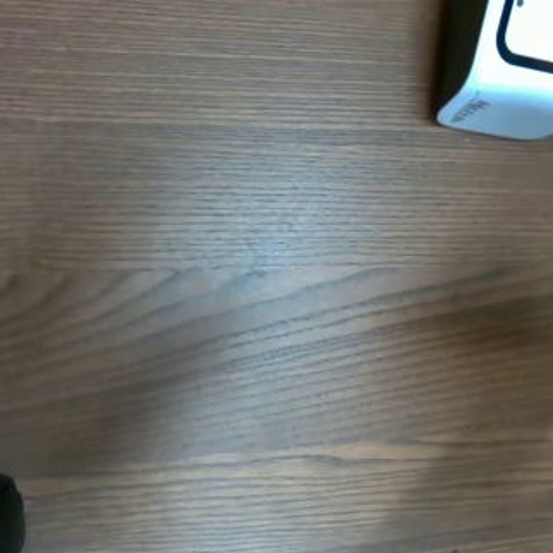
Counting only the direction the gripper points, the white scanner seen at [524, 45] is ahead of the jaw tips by 289 millimetres.
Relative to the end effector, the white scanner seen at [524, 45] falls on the right.
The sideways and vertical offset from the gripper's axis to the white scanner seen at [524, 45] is 126 millimetres right and 69 millimetres up.
